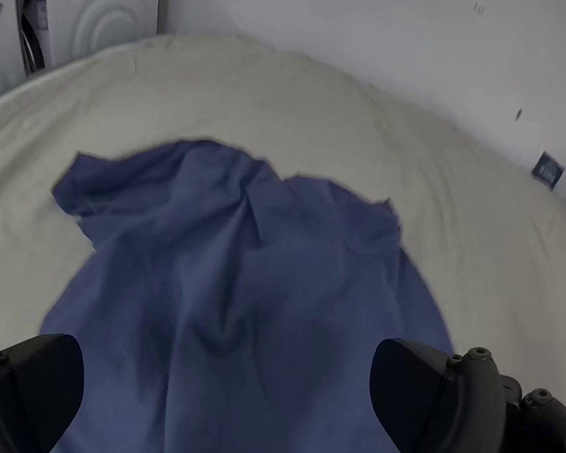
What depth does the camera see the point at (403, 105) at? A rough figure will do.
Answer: Somewhere near 77 centimetres.
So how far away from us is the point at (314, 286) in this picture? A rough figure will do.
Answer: The depth is 24 centimetres.
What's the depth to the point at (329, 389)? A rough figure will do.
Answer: The camera is 19 centimetres from the point at (329, 389).
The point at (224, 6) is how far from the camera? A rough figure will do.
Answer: 89 centimetres from the camera.
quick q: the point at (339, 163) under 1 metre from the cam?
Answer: yes
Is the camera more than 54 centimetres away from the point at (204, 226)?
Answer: no
